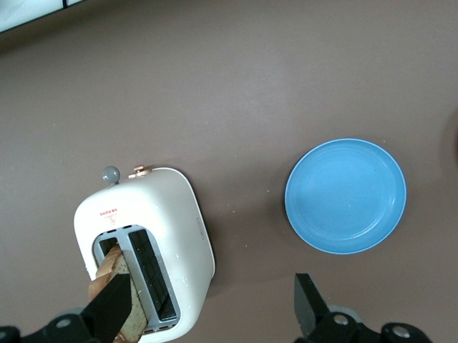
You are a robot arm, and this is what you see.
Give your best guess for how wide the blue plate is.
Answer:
approximately 19.9cm
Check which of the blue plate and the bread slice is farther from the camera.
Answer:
the blue plate
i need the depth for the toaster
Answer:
approximately 34.2cm
